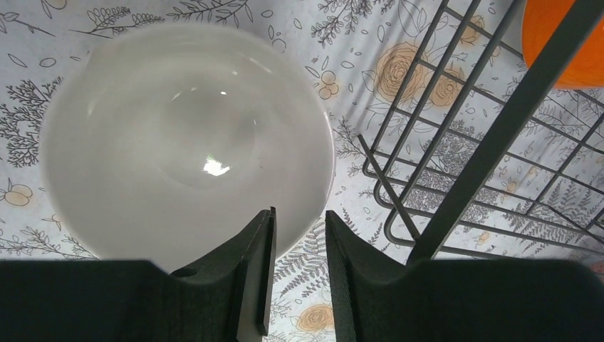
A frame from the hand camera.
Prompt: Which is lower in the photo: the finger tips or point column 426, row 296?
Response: point column 426, row 296

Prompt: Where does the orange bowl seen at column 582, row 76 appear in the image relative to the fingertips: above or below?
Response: above

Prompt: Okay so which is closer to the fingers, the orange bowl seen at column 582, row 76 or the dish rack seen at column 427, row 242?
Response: the dish rack

